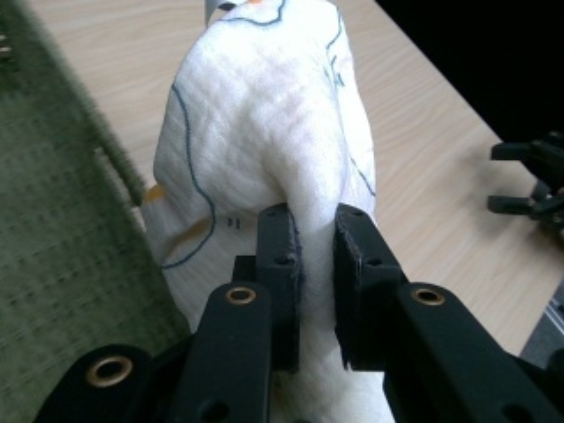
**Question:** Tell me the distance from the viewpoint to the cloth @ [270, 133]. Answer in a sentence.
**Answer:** Looking through the camera, the cloth @ [270, 133] is about 103 mm away.

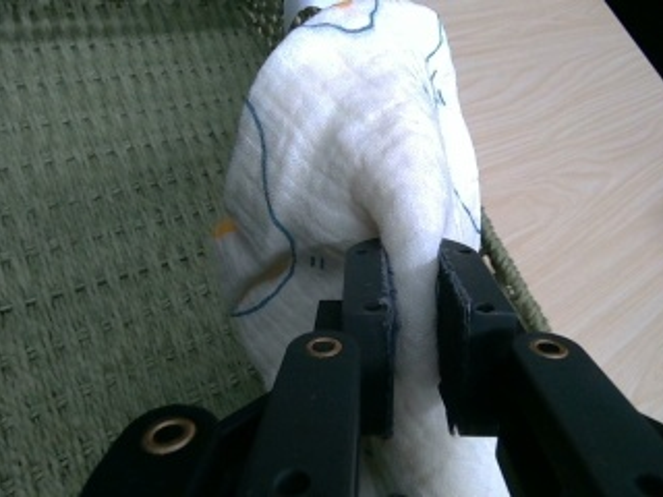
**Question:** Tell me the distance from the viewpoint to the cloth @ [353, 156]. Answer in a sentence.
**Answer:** Looking through the camera, the cloth @ [353, 156] is about 108 mm away.

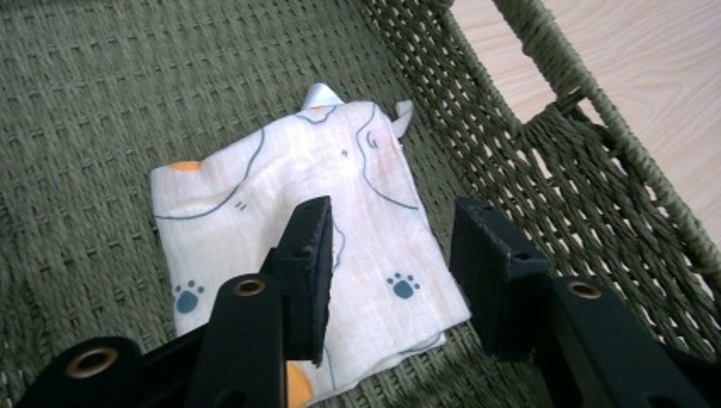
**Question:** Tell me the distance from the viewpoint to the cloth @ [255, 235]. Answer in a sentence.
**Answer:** Looking through the camera, the cloth @ [255, 235] is about 198 mm away.

